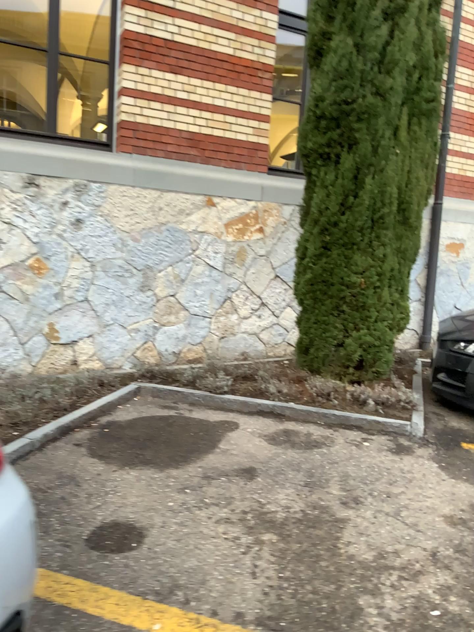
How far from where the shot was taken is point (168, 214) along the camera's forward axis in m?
4.91

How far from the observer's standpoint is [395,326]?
4211 millimetres

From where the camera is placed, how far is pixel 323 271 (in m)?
4.11

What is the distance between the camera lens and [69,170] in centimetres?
449

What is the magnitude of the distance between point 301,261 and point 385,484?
1.90m

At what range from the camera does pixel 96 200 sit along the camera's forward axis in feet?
15.1

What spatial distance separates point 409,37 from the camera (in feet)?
12.7

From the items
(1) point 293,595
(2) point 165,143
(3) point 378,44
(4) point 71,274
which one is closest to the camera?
(1) point 293,595

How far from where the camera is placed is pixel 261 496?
2.79 meters

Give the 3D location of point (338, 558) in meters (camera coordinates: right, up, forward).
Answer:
(0.45, -1.09, 2.28)

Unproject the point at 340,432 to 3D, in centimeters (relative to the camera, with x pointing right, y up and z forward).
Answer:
(76, -89, 377)

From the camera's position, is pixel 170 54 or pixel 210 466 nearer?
pixel 210 466

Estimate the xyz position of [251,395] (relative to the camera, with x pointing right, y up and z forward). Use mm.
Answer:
(133, -726, 4410)

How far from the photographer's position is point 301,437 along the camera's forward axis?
12.0 ft

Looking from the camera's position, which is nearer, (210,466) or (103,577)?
(103,577)

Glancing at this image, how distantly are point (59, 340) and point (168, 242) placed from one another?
134 centimetres

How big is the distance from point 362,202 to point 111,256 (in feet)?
7.42

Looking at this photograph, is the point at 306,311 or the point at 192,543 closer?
the point at 192,543

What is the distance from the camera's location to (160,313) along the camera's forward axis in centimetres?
498

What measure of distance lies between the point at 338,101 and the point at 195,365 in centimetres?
249

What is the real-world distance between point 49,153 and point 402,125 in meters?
2.89

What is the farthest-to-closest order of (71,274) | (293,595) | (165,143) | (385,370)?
(165,143) > (71,274) > (385,370) > (293,595)

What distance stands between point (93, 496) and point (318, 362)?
2.20 meters
